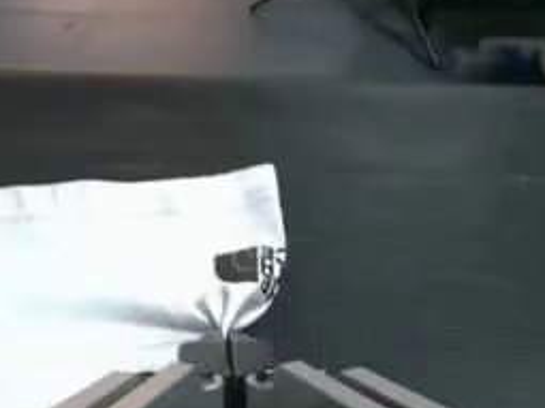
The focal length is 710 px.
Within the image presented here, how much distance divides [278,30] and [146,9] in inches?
18.40

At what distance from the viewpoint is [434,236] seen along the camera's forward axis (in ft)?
0.887

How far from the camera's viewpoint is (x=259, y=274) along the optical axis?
0.263 m

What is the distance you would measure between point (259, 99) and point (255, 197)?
0.074 meters

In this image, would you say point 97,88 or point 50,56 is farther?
point 50,56

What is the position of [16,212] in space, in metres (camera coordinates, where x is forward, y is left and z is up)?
(0.278, 0.105, -0.004)

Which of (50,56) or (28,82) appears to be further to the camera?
(50,56)

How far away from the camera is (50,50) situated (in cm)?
206.7

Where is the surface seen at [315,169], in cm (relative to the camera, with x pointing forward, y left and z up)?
(29.7, -1.7, 1.4)

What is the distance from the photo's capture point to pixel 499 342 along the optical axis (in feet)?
0.765

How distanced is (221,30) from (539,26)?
0.918 m

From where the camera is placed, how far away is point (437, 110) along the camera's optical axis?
1.098ft

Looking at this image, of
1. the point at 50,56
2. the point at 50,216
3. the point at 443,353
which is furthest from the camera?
the point at 50,56

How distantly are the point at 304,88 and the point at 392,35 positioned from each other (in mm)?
1826

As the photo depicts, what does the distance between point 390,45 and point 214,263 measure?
185.7cm

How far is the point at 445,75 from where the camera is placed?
73.21 inches

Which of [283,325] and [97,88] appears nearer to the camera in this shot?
[283,325]

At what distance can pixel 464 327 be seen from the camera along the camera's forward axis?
23.8 cm

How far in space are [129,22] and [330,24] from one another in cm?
63.1

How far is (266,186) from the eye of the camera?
0.940 feet

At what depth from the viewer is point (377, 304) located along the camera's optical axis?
24.4 centimetres

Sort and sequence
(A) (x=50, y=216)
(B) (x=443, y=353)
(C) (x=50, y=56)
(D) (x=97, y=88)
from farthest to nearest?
(C) (x=50, y=56) > (D) (x=97, y=88) > (A) (x=50, y=216) > (B) (x=443, y=353)

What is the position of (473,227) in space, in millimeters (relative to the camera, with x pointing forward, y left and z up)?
(274, -74, -9)
